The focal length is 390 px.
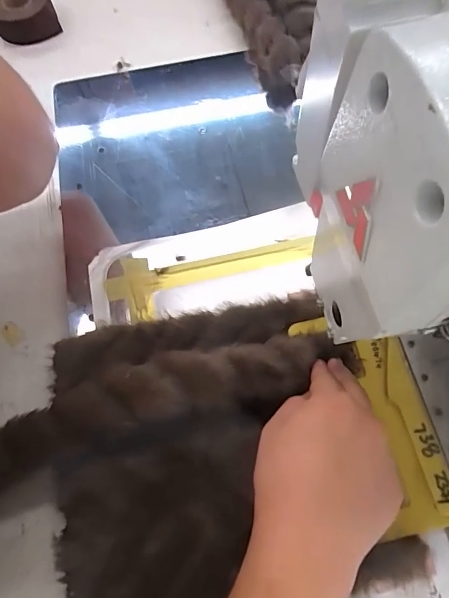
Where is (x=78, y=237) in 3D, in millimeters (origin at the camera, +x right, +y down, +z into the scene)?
(-184, -77, 492)

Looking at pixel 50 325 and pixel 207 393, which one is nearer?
pixel 207 393

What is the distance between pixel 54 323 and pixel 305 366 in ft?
0.839

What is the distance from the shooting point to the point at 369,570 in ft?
0.908

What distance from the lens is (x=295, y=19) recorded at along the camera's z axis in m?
0.474

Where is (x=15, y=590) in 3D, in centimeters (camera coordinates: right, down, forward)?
(-17.2, 24.0, 31.2)

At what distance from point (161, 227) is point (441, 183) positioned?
1.070 ft

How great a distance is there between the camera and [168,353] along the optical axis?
1.004ft

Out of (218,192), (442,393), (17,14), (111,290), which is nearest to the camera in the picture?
(442,393)

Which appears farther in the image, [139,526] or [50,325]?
[50,325]

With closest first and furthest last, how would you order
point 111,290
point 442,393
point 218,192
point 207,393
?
point 207,393
point 442,393
point 111,290
point 218,192

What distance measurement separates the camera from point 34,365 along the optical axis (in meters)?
0.383

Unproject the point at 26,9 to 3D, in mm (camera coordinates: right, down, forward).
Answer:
(-277, -404, 559)

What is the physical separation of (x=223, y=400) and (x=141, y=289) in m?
0.152

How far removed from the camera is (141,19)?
0.645m

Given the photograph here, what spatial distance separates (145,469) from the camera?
1.004 ft

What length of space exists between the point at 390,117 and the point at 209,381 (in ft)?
0.680

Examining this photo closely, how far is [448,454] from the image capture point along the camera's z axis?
301 millimetres

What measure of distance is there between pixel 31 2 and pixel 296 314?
0.581 metres

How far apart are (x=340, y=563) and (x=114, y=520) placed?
0.176 meters

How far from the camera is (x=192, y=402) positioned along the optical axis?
0.286 meters

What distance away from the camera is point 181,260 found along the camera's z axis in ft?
1.302

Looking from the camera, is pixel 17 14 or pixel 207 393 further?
pixel 17 14
